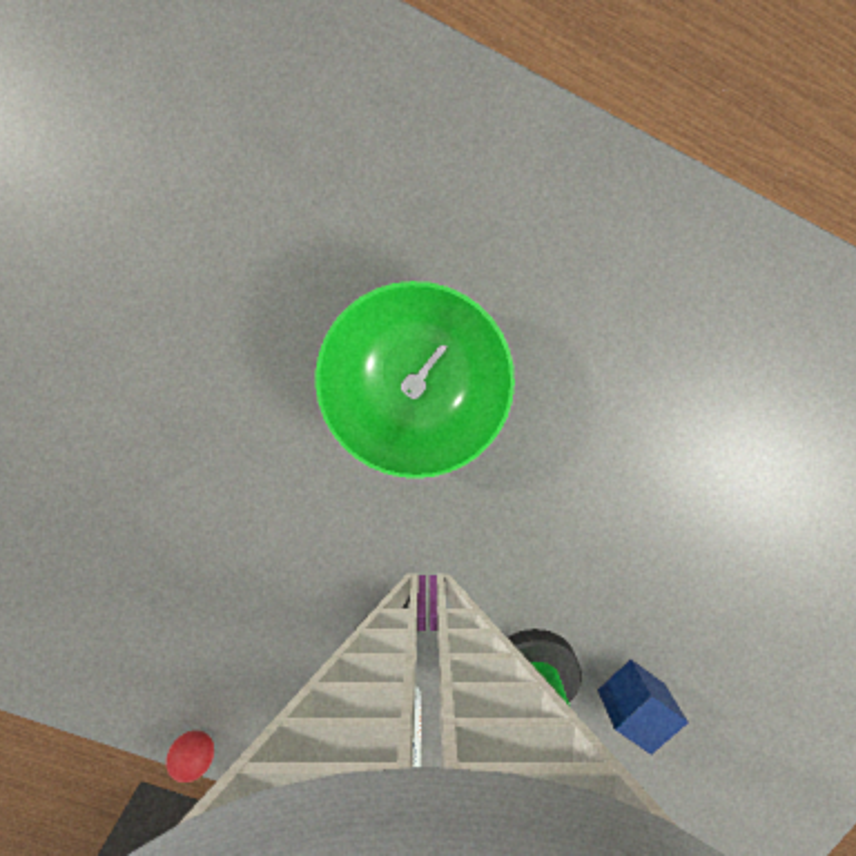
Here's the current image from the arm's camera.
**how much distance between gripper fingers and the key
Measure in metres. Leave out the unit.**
0.289

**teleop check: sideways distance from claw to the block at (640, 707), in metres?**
0.196 right

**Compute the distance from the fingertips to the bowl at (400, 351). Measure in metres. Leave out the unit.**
0.295

